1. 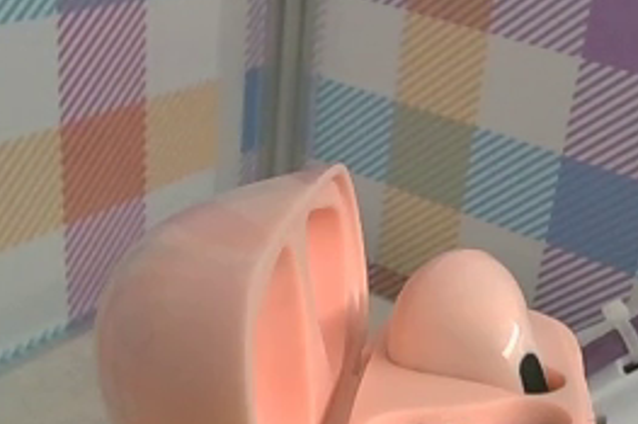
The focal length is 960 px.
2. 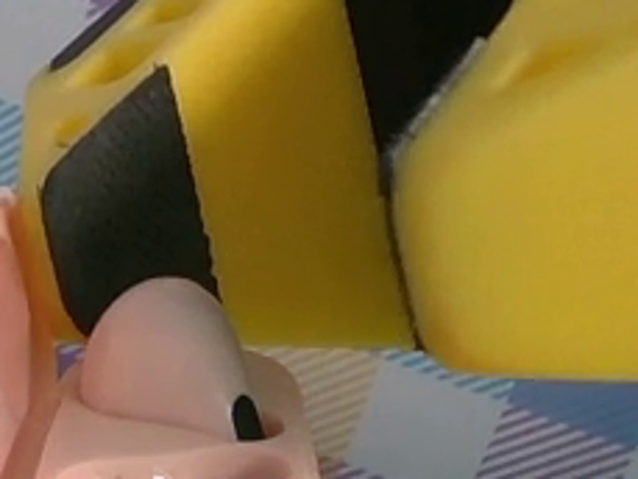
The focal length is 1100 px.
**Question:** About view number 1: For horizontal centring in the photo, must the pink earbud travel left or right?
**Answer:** Left

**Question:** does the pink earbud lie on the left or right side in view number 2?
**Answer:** Left

